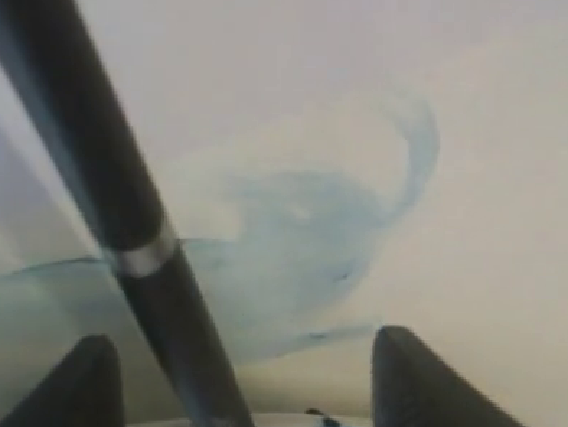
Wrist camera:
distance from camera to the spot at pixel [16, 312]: 140 mm
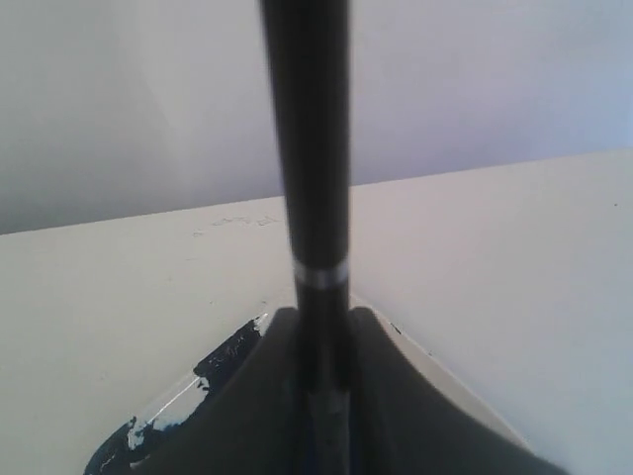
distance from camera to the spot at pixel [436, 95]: 491 mm
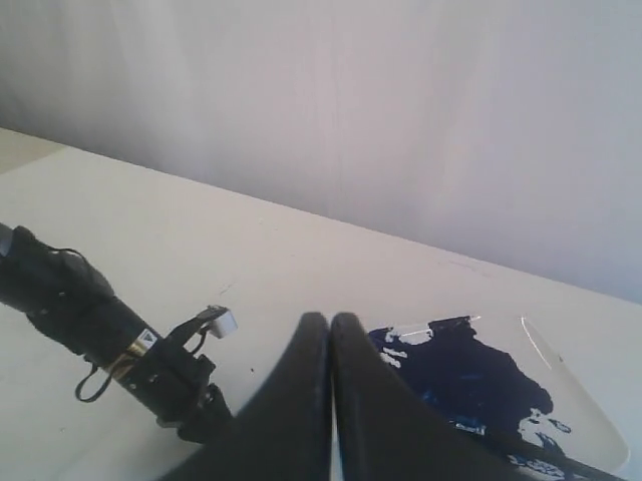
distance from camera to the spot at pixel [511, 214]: 807 mm
